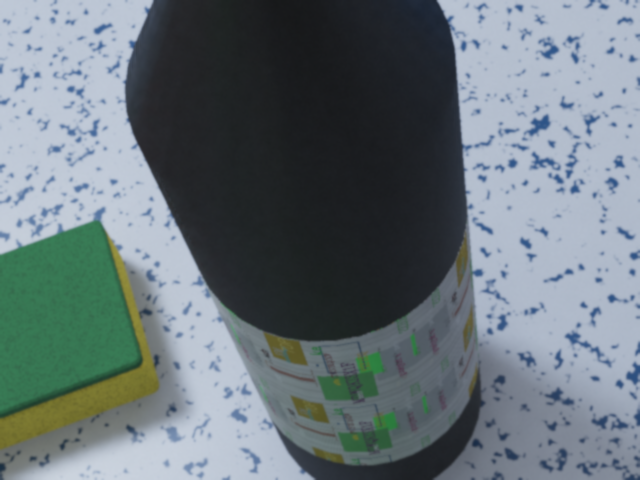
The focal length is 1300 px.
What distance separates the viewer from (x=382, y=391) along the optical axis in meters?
0.426

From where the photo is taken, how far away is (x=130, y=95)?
0.337 metres

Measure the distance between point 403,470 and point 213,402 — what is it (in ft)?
0.314

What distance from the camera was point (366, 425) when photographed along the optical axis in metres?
0.450

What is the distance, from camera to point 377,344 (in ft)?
1.294

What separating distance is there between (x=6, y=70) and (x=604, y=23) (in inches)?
11.65

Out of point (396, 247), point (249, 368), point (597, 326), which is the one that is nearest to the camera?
point (396, 247)

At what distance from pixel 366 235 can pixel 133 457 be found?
9.63 inches

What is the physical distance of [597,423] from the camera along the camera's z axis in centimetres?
52.3

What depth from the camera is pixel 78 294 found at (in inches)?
21.47

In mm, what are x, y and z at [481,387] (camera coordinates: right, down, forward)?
(67, 61, 538)

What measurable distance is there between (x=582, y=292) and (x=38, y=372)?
0.755 ft

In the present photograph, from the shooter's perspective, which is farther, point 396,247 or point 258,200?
point 396,247

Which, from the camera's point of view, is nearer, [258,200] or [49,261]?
[258,200]

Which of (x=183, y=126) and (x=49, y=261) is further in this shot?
(x=49, y=261)

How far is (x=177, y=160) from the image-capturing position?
32.3cm

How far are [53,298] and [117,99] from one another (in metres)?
0.129

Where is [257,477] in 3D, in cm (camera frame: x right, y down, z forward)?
(-2.6, 9.8, 53.2)

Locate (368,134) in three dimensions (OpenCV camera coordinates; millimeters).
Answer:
(12, -25, 312)

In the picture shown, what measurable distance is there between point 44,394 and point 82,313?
38mm

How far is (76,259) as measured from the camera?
55.4 cm

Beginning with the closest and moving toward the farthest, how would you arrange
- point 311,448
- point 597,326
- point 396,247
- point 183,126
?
1. point 183,126
2. point 396,247
3. point 311,448
4. point 597,326

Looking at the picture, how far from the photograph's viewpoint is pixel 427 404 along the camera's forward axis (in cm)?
45.4
